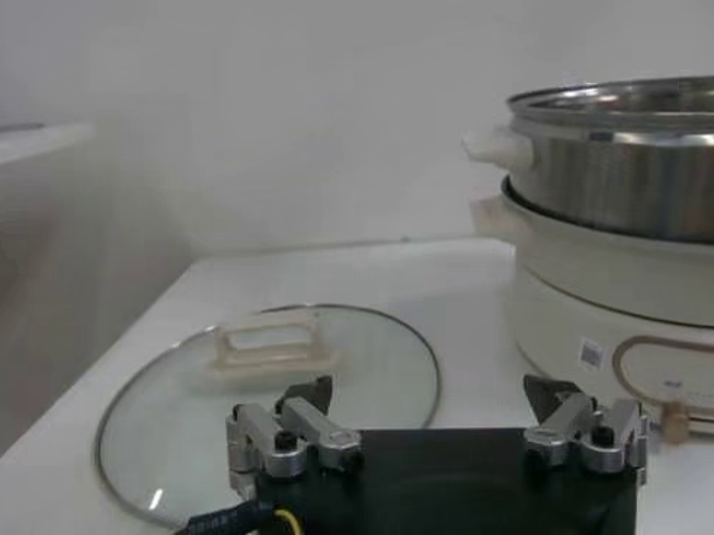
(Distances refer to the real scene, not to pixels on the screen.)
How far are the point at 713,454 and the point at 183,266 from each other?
694 millimetres

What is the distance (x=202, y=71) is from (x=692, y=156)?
1.933 ft

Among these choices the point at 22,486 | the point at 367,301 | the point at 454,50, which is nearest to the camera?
the point at 22,486

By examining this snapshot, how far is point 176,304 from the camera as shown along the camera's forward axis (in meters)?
0.610

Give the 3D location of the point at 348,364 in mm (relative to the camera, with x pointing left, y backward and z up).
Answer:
(7, -446, -90)

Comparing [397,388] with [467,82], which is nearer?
[397,388]

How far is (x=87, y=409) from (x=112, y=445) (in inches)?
2.80

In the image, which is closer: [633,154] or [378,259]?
[633,154]

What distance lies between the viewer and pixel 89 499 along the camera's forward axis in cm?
34.3

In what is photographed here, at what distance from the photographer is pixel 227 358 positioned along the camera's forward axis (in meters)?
0.413

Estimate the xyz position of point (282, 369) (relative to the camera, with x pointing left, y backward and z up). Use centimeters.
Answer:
(6.1, -41.0, -8.6)

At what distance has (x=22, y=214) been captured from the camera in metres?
0.739

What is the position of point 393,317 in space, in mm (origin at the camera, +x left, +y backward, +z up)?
(-40, -510, -54)

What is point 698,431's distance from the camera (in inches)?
11.72

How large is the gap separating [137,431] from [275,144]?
1.362 ft

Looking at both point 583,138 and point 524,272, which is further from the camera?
point 524,272

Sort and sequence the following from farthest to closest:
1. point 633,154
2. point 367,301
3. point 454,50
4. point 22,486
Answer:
point 454,50
point 367,301
point 22,486
point 633,154

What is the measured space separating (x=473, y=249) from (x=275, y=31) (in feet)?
1.269

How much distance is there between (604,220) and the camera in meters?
0.289

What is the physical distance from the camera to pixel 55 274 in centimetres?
77.5

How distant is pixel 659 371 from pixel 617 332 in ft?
0.119

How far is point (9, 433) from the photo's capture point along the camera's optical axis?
2.961 ft

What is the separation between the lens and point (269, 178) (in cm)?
69.6
